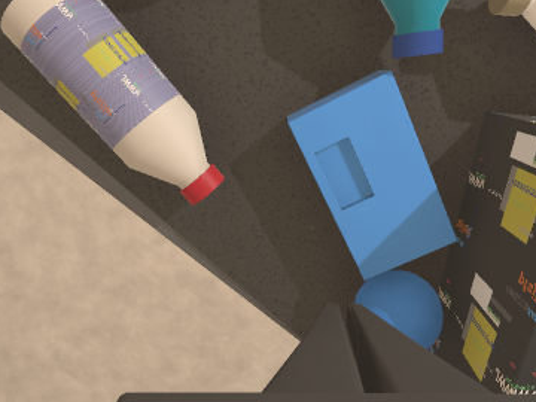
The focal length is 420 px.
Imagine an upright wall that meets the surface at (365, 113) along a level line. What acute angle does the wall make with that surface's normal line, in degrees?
0
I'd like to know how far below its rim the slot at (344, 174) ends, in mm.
6
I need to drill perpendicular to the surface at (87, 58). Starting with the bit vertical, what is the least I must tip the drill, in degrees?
15
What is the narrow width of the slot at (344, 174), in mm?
25
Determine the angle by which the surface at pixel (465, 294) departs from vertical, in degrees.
0
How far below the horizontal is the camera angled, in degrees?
72
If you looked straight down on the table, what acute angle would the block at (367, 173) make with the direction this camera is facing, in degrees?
32
